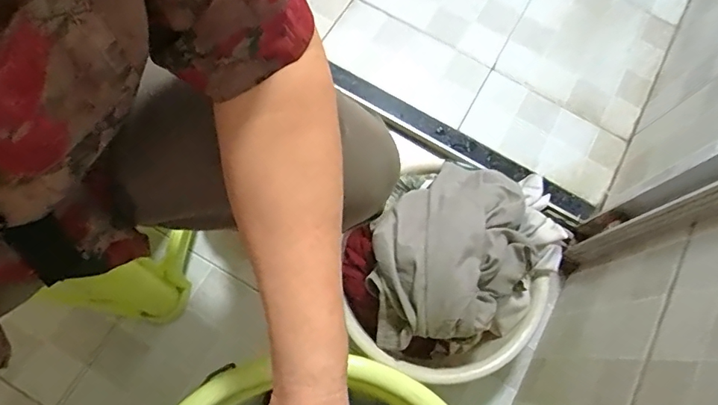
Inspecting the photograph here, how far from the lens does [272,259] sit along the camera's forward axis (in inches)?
11.03

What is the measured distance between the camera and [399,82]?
937 mm

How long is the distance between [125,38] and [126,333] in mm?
625

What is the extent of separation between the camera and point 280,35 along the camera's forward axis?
0.273m

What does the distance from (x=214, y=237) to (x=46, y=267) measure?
42.4 centimetres

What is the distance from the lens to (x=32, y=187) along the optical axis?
0.844 ft

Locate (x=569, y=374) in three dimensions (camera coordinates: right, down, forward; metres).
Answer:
(0.272, 0.223, 0.617)

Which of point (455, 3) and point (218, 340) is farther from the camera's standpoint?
point (455, 3)

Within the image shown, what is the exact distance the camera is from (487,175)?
0.669m

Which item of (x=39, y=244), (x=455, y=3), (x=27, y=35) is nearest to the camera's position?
(x=27, y=35)

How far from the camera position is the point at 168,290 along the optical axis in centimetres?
71.2

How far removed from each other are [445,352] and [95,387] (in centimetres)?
51.8

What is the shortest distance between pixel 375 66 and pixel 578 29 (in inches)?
15.47

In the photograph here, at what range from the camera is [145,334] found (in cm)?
73.9

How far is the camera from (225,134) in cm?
30.5

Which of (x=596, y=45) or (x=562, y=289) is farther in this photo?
(x=596, y=45)

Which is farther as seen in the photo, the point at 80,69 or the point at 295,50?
the point at 295,50

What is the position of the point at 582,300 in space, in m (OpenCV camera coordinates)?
(0.330, 0.144, 0.704)

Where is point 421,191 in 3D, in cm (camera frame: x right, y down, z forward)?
(8.6, -1.5, 66.0)

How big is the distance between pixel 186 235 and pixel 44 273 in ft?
1.129

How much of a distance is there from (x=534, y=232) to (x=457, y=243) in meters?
0.130

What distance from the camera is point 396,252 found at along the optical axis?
0.605m

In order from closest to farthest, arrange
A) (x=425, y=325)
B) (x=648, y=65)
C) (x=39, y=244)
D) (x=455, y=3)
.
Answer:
(x=39, y=244) → (x=425, y=325) → (x=648, y=65) → (x=455, y=3)
